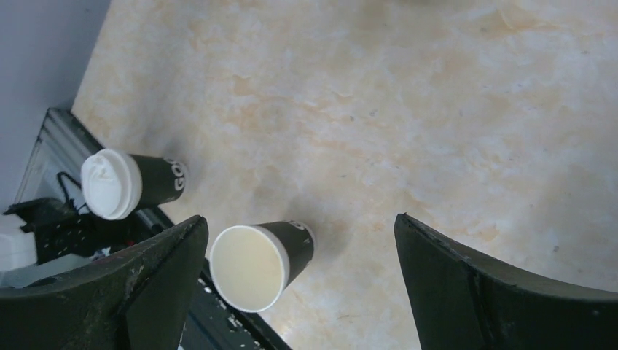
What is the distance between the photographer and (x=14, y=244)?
379mm

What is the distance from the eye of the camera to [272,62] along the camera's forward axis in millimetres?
414

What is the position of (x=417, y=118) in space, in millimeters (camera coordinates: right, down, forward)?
(118, -64, 343)

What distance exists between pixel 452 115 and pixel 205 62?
0.34 m

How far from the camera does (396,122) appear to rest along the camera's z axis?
352 mm

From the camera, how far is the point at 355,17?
36.6cm

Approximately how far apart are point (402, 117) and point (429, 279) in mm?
268

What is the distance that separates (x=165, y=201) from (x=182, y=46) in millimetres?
237

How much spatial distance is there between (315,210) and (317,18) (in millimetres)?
237

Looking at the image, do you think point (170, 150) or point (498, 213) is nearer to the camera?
point (498, 213)

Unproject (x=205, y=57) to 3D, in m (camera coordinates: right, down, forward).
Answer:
(-0.153, -0.176, 0.461)

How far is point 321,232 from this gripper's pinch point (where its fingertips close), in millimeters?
252

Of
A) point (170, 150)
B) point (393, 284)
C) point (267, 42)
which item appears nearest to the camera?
point (393, 284)

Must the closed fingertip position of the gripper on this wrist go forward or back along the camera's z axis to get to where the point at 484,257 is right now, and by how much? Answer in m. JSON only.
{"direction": "back", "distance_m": 0.054}

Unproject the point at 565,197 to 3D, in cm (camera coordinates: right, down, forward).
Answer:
(24.0, 1.9, 29.1)

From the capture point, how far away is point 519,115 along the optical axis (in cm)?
30.3

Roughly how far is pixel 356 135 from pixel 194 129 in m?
0.25

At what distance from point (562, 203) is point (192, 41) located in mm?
503

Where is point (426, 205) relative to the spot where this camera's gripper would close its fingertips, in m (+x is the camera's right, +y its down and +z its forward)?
(0.132, 0.010, 0.193)

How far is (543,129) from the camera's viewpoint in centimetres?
29.6

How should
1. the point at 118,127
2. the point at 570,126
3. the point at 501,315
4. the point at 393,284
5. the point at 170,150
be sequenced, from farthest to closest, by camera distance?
the point at 118,127, the point at 170,150, the point at 393,284, the point at 570,126, the point at 501,315

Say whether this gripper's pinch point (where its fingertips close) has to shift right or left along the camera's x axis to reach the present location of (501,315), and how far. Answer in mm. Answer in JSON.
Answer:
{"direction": "right", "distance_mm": 47}

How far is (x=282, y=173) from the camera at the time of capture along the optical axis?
16.34 inches

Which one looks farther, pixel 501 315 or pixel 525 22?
pixel 525 22

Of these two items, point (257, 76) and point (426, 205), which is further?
point (257, 76)

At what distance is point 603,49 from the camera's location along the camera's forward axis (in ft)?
0.90

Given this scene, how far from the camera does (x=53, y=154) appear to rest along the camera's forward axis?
0.63 metres
